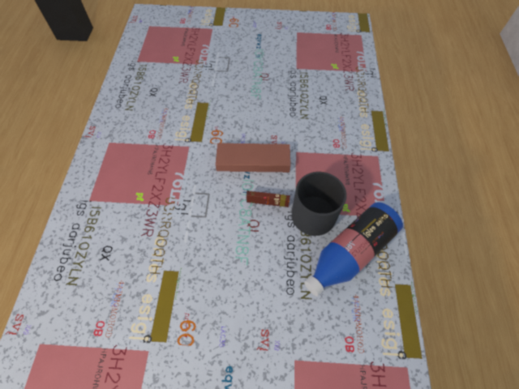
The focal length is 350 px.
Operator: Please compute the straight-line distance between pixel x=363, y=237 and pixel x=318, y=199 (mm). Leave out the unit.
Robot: 135
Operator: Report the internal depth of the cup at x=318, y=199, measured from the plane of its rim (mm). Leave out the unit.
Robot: 82
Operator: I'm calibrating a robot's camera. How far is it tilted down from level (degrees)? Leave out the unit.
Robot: 60
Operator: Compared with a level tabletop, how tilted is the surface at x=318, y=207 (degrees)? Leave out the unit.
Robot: 0
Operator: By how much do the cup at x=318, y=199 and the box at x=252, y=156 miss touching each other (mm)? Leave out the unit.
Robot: 62
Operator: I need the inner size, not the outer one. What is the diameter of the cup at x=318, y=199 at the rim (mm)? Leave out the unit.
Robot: 79
